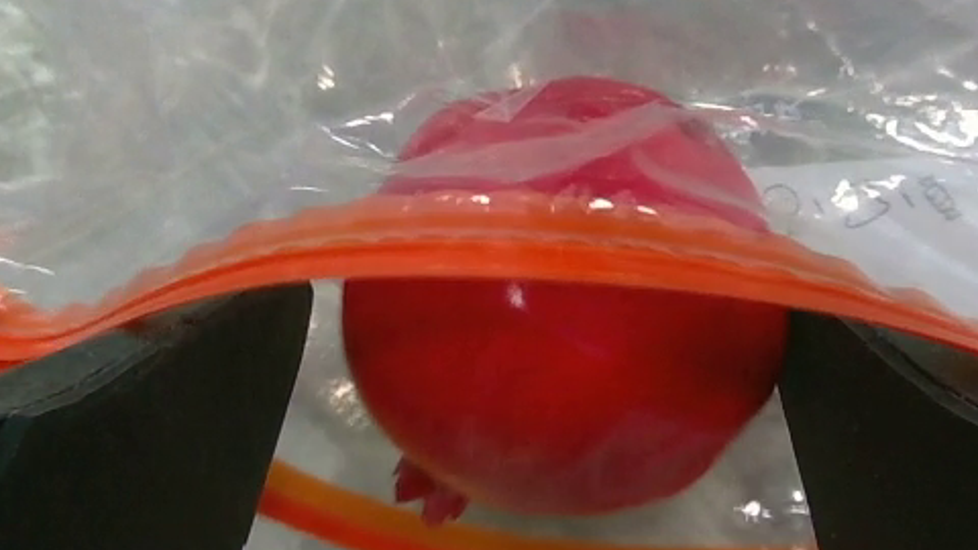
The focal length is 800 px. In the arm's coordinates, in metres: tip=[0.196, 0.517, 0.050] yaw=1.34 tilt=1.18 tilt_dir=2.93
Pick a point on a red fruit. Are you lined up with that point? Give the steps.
Red fruit: pixel (530, 396)
Spot straight below the gripper: (550, 305)
Offset right in the image ≈ 0.002 m
Offset up in the image ≈ -0.022 m
Image right, in the arm's axes = (cos(yaw), sin(yaw)) = (cos(1.34), sin(1.34)) = (0.229, 0.973)
Image up, in the arm's axes = (-sin(yaw), cos(yaw)) = (-0.973, 0.229)
Move = offset right × image right + offset up × image up = 0.002 × (0.229, 0.973) + (-0.022) × (-0.973, 0.229) = (0.022, -0.003) m
Goal = tip + move = (0.196, 0.517) + (0.022, -0.003) = (0.218, 0.514) m
Distance to move = √(0.022² + (-0.003)²) = 0.022 m
Lined up (within 0.02 m)? 0.022 ≥ 0.02, so no
